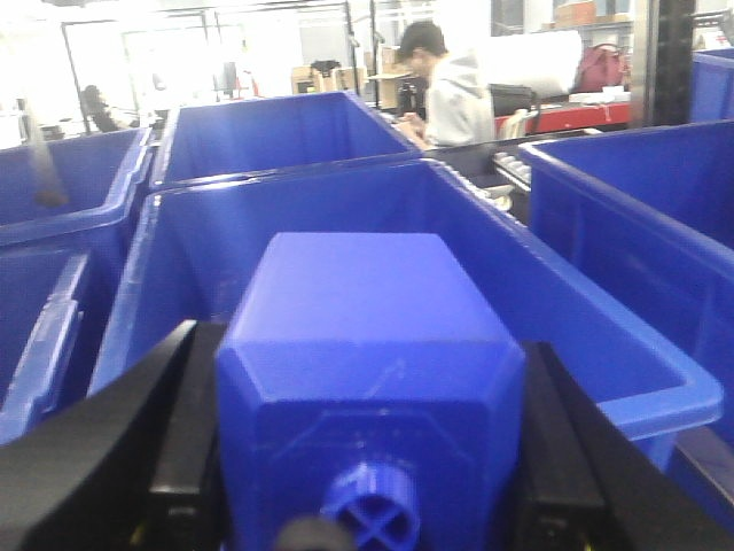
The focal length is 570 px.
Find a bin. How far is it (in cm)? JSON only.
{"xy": [237, 140], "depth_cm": 111.2}
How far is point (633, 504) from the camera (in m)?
0.070
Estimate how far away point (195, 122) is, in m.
1.082
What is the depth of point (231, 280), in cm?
70.3
